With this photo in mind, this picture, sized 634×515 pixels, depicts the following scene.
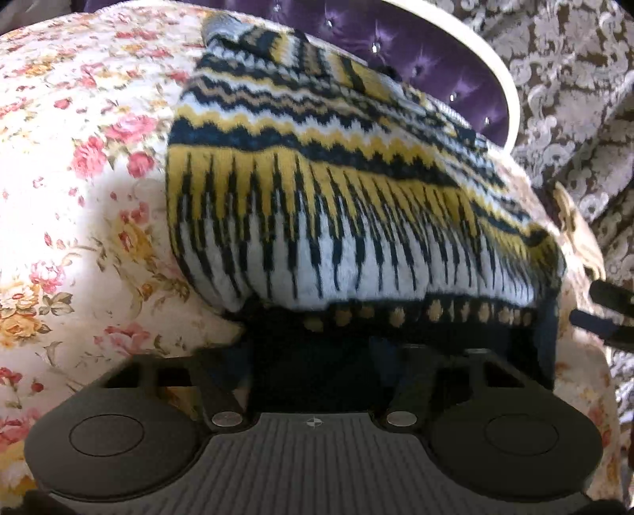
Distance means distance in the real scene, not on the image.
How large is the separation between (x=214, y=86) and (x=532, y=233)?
1.135ft

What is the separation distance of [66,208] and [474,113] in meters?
0.64

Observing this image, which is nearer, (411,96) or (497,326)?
(497,326)

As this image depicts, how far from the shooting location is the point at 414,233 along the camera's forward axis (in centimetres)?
16.0

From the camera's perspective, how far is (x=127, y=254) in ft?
0.37

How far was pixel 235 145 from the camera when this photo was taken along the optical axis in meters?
0.14

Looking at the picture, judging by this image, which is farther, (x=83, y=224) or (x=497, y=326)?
(x=497, y=326)

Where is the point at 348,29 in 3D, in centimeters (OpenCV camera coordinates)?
(6.0, -40.6, 38.6)

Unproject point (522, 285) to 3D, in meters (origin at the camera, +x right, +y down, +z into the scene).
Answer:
(0.166, 0.017, 0.191)

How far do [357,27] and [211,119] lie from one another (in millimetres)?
429

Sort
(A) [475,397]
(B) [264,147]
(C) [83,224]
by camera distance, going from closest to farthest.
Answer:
(A) [475,397] → (C) [83,224] → (B) [264,147]

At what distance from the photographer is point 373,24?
37.7 centimetres

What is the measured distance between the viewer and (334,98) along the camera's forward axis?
225mm

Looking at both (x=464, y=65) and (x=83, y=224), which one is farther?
(x=464, y=65)

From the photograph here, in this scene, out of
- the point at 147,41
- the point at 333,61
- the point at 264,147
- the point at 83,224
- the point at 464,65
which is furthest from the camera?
the point at 464,65

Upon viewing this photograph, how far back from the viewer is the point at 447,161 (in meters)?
0.26

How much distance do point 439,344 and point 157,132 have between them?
0.625 feet

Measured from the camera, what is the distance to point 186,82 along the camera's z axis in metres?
0.16

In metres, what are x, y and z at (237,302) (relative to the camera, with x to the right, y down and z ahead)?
(-0.033, 0.017, 0.124)

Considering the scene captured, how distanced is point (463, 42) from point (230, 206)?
22.93 inches

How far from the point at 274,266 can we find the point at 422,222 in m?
0.10

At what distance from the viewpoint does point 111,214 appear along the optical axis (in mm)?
109

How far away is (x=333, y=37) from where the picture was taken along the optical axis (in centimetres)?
39.8
